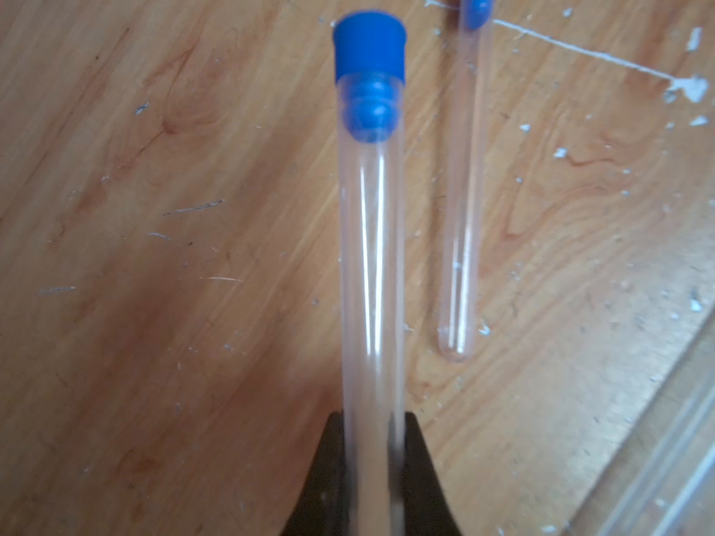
> Which of the two, the spot at (x=165, y=64) or the spot at (x=279, y=251), is further from the camera?
the spot at (x=165, y=64)
> How far off is the spot at (x=351, y=445) from whoever took this picture?
8 centimeters
> is the spot at (x=68, y=471) behind the spot at (x=669, y=196) depth-wise
yep
> Work out how far the spot at (x=334, y=234) is from the camera's viewpoint.
14 centimeters
> what is distance between the spot at (x=279, y=251) and the spot at (x=165, y=64)
12 centimeters
